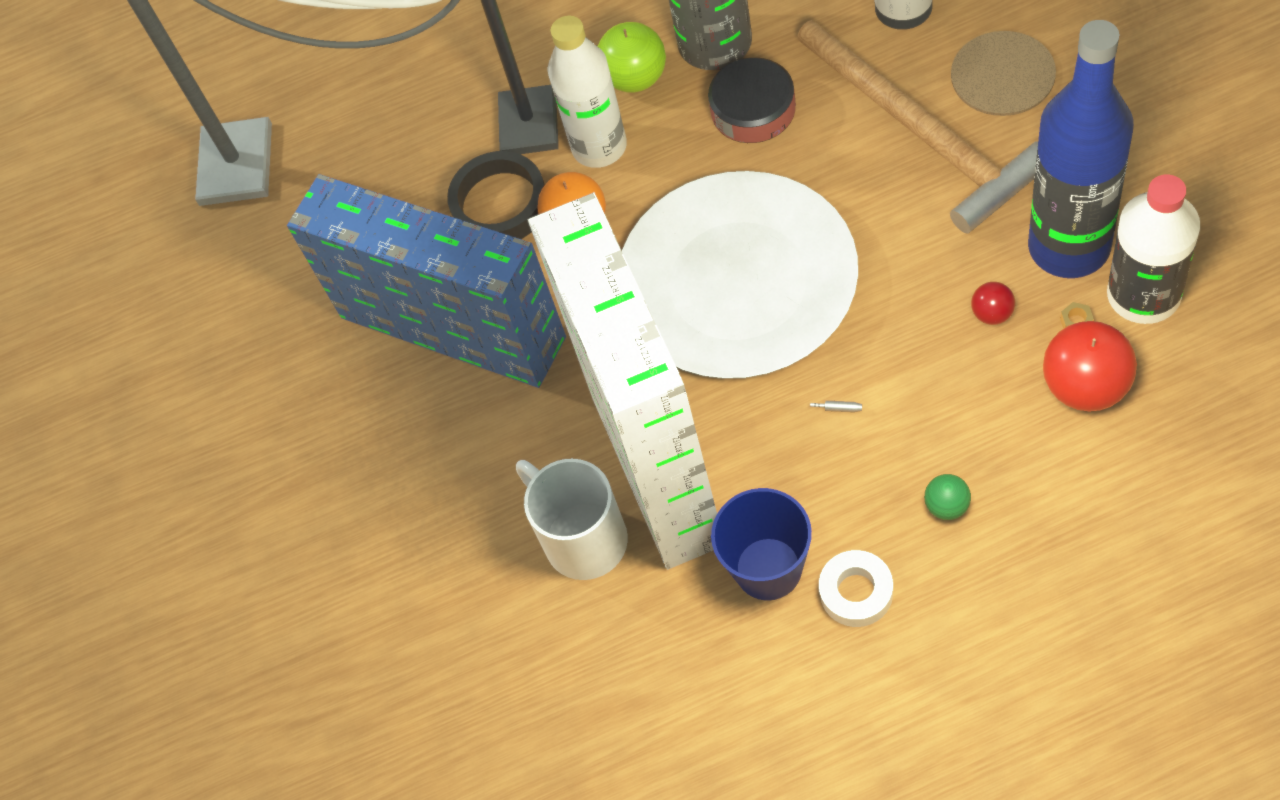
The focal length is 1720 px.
In this photo, does the bottle at (585,95) lie less than 10 feet from the point the shot was taken from? Return a boolean.
=> True
I'd like the distance from the camera to the box at (629,376).
=> 4.1 feet
How far is the spot at (808,334) from me, looking through this camera?
=> 5.2 feet
